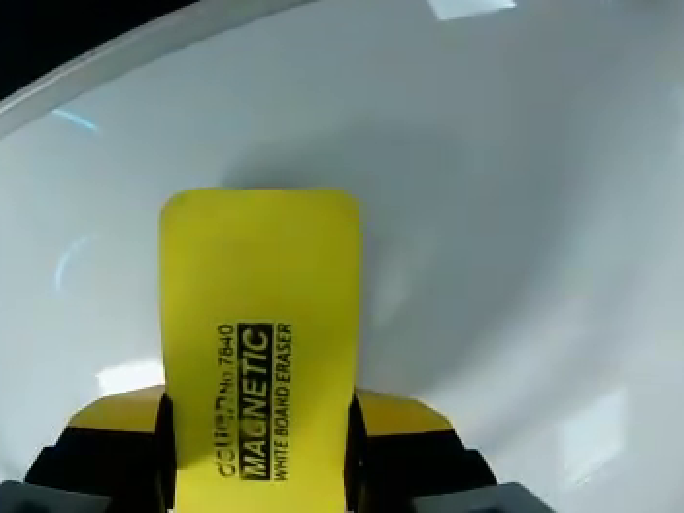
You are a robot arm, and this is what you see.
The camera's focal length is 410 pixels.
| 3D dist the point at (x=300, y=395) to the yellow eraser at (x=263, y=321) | 20 millimeters |
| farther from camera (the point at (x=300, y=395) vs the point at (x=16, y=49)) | The point at (x=16, y=49) |
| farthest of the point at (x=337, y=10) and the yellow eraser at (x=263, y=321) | The point at (x=337, y=10) |
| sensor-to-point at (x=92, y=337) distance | 119 millimeters |
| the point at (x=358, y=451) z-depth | 85 millimeters |
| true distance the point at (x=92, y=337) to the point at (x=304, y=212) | 90 millimeters |
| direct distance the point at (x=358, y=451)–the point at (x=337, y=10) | 133 millimeters |
